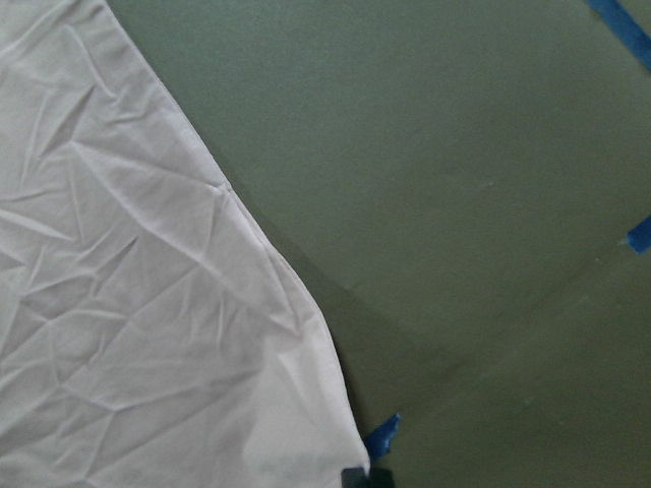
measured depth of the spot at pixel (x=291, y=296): 8 inches
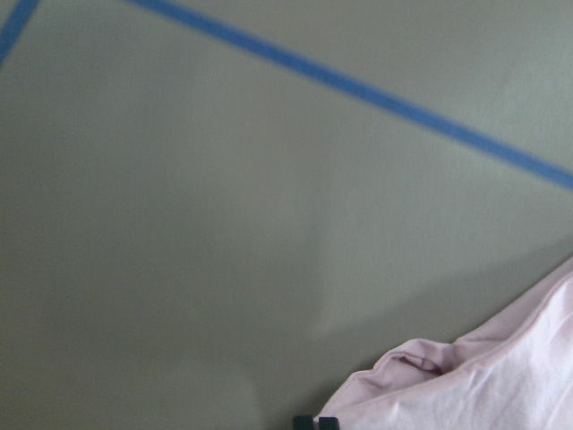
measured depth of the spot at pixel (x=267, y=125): 9 inches
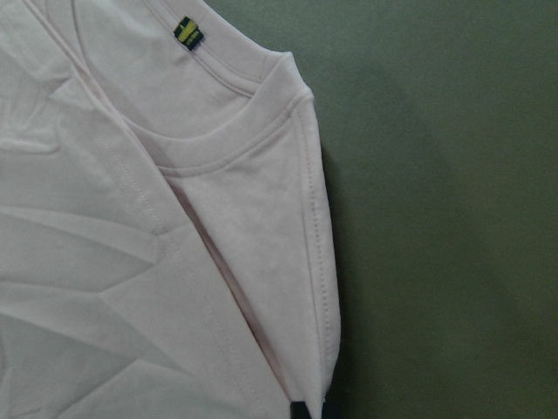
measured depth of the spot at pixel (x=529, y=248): 8 inches
